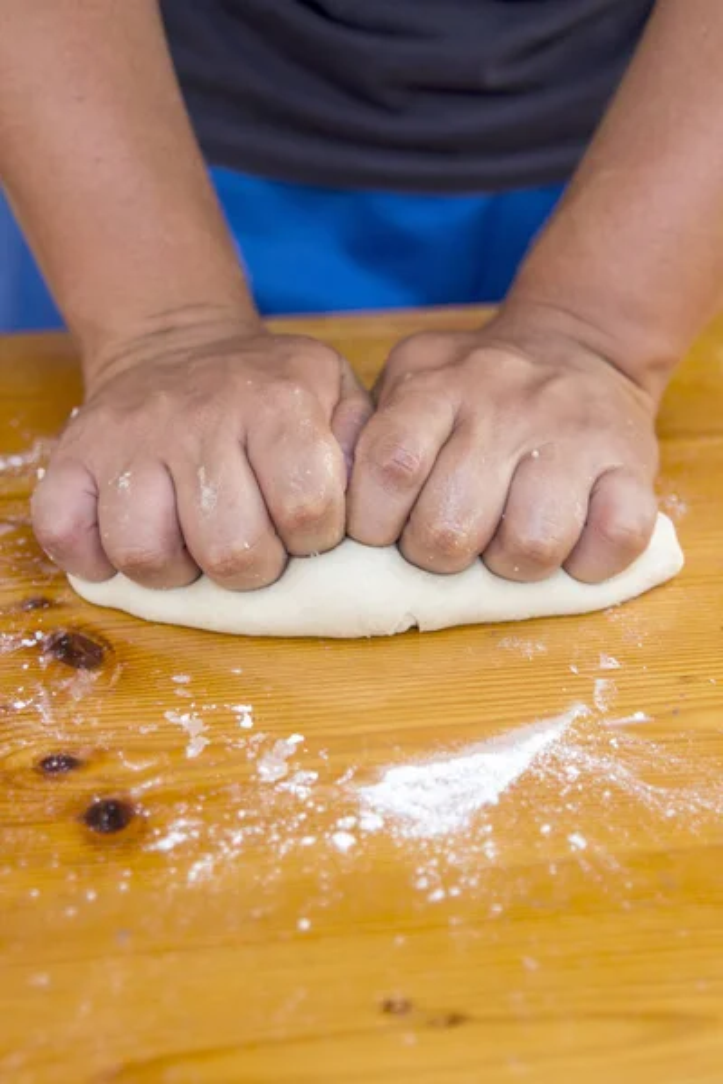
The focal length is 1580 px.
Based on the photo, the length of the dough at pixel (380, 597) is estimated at 7 inches.
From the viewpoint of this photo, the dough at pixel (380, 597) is 19 inches away.
